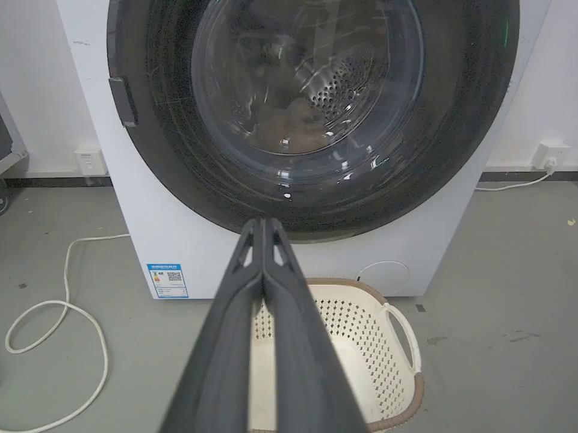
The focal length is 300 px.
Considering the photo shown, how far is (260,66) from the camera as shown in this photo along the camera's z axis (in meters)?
0.404

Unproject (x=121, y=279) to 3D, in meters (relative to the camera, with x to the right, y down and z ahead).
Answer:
(-0.423, 0.162, 0.716)

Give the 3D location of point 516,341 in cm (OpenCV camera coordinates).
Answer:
(47.5, 26.1, 63.2)

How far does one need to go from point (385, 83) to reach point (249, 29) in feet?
0.662

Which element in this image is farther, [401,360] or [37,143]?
[37,143]

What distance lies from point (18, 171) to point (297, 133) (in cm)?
118.0

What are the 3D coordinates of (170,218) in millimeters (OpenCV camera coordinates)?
(-211, 4, 508)

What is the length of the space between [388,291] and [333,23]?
0.529 metres

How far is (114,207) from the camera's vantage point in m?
0.971

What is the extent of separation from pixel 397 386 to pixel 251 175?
0.391m

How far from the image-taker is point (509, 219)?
3.185ft

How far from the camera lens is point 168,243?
540 millimetres

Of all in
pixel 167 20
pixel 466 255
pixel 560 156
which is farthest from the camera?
pixel 560 156

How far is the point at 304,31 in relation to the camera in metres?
0.380

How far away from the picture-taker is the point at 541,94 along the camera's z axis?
3.182ft

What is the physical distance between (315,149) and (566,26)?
97.0 centimetres

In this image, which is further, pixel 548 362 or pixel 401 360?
pixel 548 362

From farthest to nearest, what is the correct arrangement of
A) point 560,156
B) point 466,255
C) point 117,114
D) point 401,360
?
point 560,156, point 466,255, point 401,360, point 117,114

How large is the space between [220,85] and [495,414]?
0.706m

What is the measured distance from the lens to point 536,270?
2.606ft

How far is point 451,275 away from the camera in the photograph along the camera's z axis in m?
0.775

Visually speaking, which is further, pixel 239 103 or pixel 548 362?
pixel 548 362

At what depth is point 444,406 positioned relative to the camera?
52.8cm
